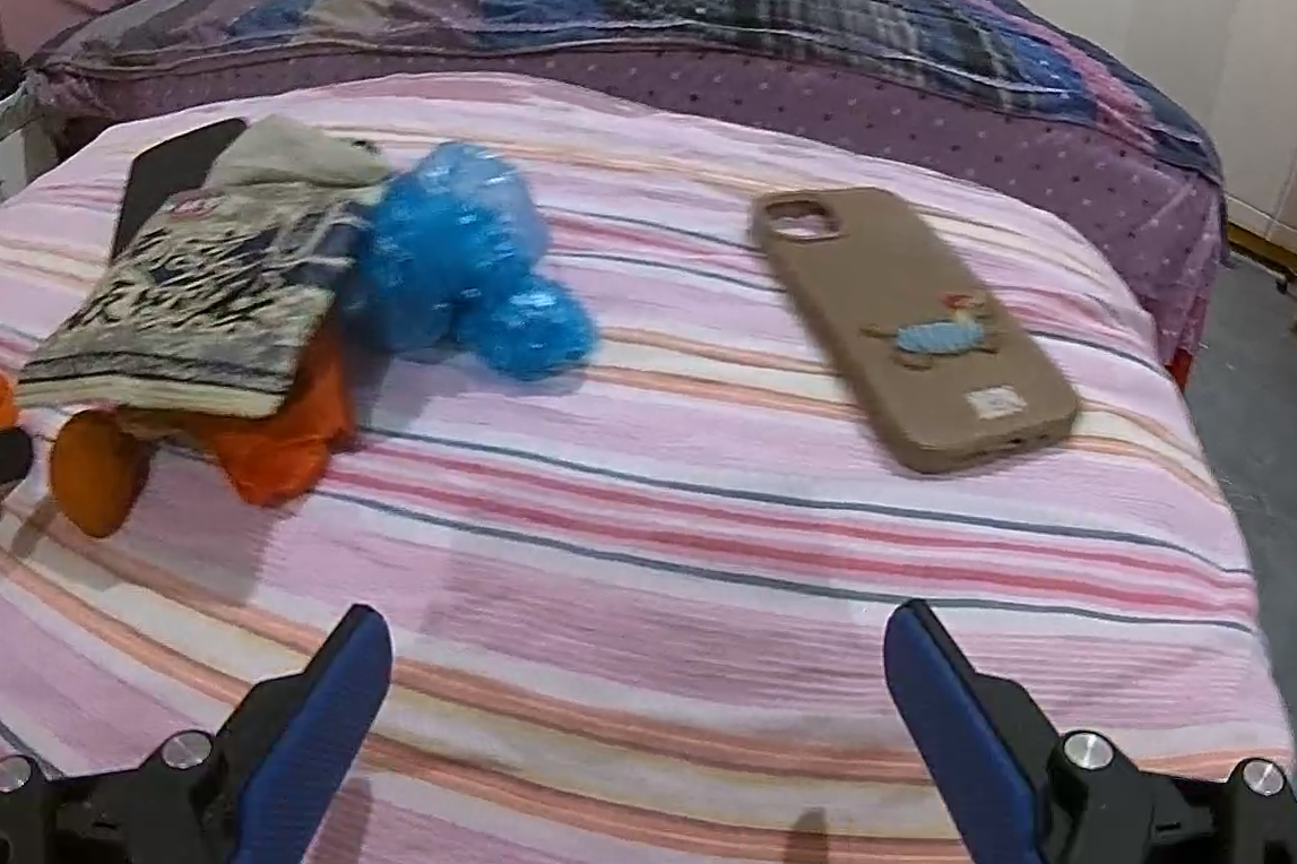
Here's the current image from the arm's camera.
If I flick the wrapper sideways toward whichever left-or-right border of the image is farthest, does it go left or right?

right

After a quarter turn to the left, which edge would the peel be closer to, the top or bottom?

bottom

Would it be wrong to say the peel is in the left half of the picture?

no

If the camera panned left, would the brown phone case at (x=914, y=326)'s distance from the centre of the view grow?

yes

